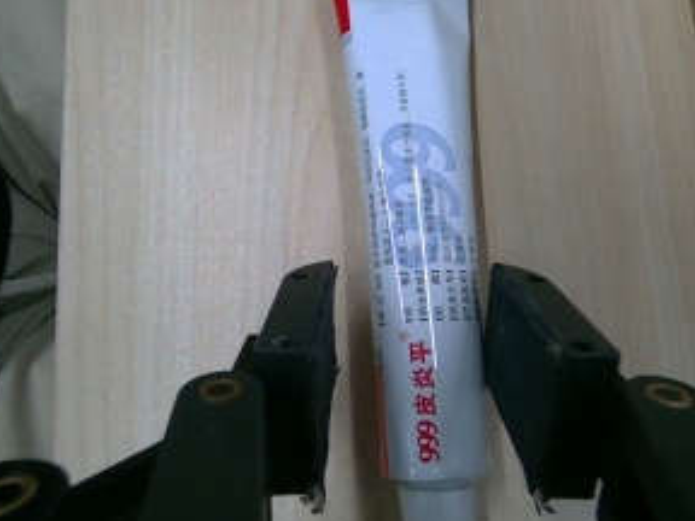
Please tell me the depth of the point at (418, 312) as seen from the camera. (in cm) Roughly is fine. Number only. 10
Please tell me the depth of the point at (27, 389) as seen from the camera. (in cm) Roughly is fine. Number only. 22
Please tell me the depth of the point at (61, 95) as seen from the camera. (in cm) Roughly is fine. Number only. 23
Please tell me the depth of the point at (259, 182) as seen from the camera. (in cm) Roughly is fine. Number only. 13
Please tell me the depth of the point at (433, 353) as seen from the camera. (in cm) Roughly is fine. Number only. 10
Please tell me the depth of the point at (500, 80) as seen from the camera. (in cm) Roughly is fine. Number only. 13
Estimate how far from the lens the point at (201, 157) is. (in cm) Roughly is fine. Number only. 13
